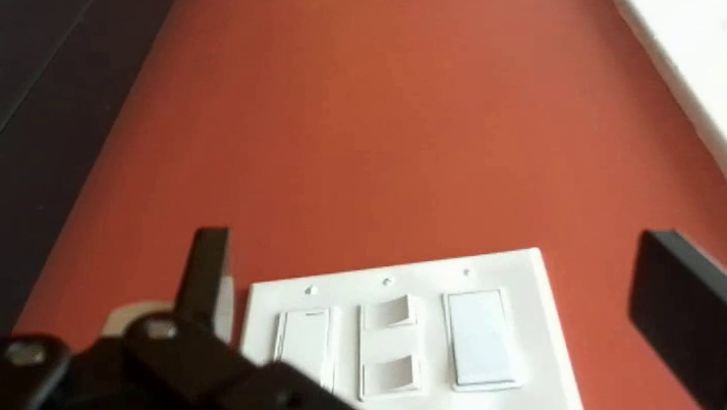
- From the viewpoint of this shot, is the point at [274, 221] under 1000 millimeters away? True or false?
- True.
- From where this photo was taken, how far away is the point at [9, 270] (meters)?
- 0.428 meters.
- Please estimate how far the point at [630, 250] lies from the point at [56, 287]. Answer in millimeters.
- 352 millimeters.
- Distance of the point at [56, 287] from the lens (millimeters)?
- 477 millimeters.
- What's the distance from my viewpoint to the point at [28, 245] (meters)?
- 0.448 meters.
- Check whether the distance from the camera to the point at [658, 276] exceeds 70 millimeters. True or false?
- True.
